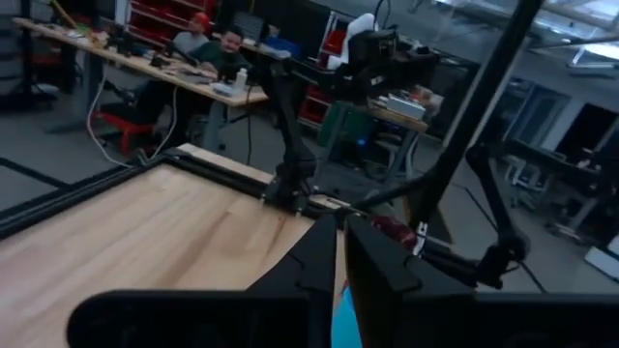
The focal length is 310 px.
how far away is the point at column 251, row 141 from the camera in this shot
Answer:
~3.64 m
i need the depth for the desk at column 232, row 101
Answer:
~2.24 m
What's the camera's distance to the point at column 300, row 158?
Answer:
~0.85 m
Identify whichever of the point at column 23, row 280 and the point at column 353, row 179 lies farther from the camera.
Answer:
the point at column 353, row 179
Given the point at column 23, row 78 and the point at column 551, row 281, return the one farther from the camera.
Answer:
the point at column 551, row 281
Could you estimate how far the point at column 418, row 273 is from the camera?
Answer:
~0.06 m
What is the true 3D distance from the point at column 251, row 141 to the desk at column 232, row 101?
Answer:
~1.41 m
